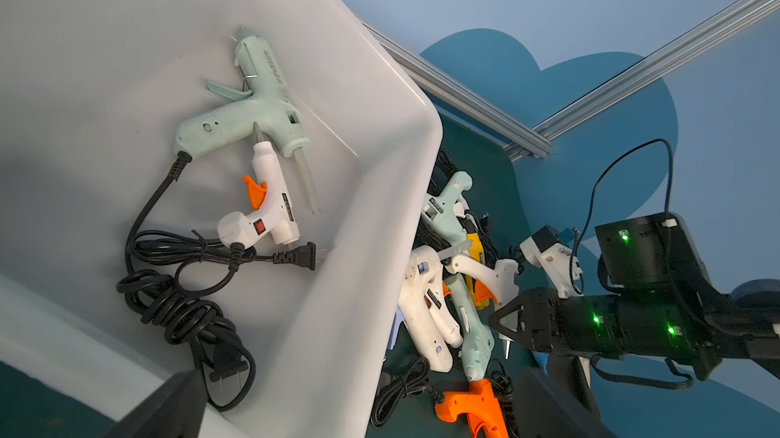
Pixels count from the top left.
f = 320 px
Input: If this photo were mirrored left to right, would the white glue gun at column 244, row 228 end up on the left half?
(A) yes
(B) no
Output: (B)
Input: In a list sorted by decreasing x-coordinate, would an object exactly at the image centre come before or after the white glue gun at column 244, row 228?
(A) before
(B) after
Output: (A)
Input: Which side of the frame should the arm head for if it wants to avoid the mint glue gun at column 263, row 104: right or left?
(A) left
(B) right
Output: (B)
